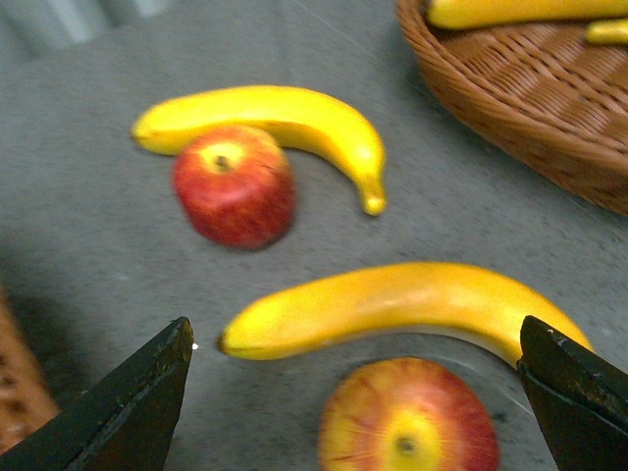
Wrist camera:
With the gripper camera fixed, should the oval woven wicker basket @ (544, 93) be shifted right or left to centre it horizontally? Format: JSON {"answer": "left"}
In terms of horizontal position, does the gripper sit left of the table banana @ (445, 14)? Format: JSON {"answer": true}
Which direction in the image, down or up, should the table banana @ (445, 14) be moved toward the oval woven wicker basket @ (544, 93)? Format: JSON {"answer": "down"}
